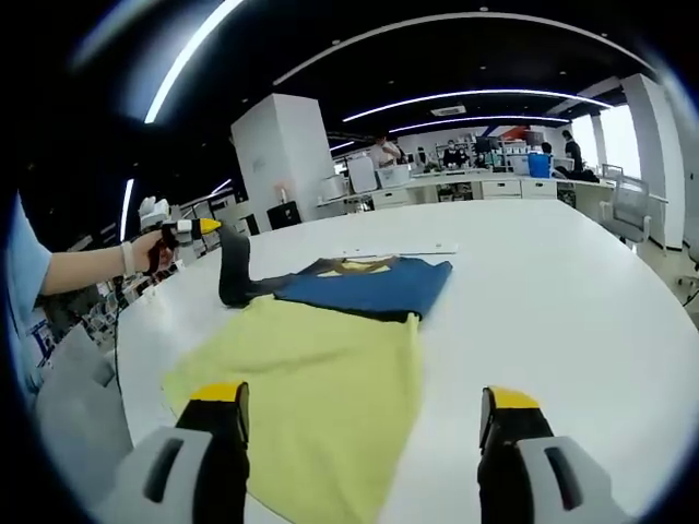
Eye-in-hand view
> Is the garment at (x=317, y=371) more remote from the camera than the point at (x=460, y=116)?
no
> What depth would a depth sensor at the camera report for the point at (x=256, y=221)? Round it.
3.1 meters
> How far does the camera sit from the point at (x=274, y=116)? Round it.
2.2 meters
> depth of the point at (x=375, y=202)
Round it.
2.3 meters
